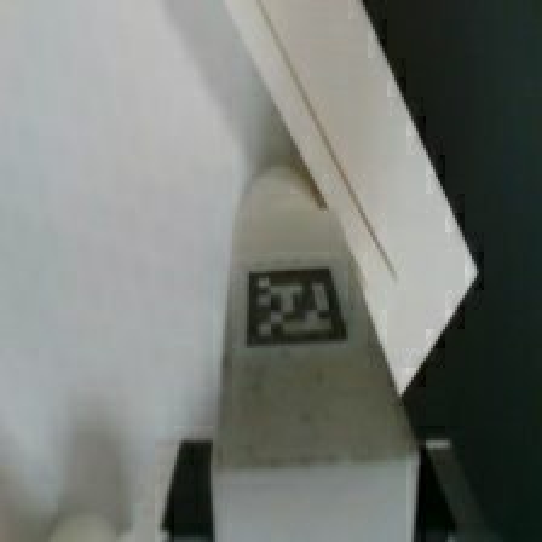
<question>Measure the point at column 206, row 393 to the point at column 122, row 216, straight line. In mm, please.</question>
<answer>51</answer>
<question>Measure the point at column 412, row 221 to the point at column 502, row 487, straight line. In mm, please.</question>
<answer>114</answer>
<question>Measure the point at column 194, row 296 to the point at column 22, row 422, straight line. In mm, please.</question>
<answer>73</answer>
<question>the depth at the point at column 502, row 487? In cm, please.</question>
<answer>18.5</answer>
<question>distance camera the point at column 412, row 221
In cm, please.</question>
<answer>12.1</answer>
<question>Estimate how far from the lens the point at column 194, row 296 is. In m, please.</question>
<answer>0.147</answer>
